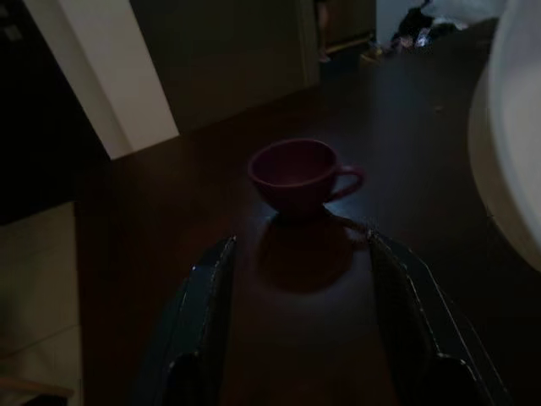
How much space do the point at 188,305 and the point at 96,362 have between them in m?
0.25

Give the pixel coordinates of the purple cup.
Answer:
(297,177)

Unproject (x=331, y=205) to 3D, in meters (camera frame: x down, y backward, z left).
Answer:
(0.005, -0.366, -0.060)

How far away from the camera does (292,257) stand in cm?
32.0

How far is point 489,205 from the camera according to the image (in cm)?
12.9

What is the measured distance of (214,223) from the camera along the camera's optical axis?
1.247 feet

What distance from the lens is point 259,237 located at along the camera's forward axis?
348mm

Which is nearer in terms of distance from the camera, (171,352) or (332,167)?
(171,352)

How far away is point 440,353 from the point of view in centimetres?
6.4

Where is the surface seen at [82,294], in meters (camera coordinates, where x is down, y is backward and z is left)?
(0.090, -0.331, 0.186)

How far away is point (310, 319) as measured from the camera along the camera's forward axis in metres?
0.26

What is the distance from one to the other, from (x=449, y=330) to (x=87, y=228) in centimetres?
43.8

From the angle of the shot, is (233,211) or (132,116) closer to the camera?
(233,211)

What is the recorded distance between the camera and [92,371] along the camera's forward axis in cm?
26.5

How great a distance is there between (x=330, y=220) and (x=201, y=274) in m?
0.28

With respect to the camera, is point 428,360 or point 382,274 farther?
point 382,274

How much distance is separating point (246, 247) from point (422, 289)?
0.27 meters

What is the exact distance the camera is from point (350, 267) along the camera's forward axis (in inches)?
11.75
